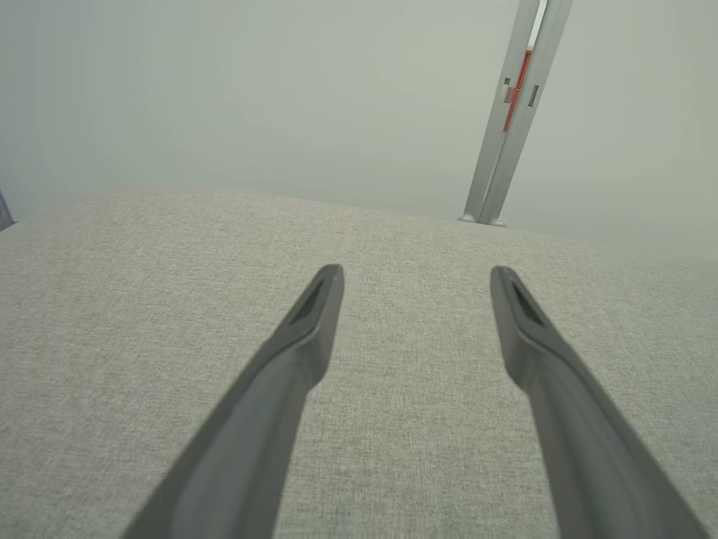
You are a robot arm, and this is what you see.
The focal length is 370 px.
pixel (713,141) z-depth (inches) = 23
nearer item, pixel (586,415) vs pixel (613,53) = pixel (586,415)
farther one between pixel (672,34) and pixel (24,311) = pixel (672,34)
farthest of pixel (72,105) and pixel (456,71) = pixel (72,105)
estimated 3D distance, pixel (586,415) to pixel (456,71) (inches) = 25
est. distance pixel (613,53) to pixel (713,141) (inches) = 11
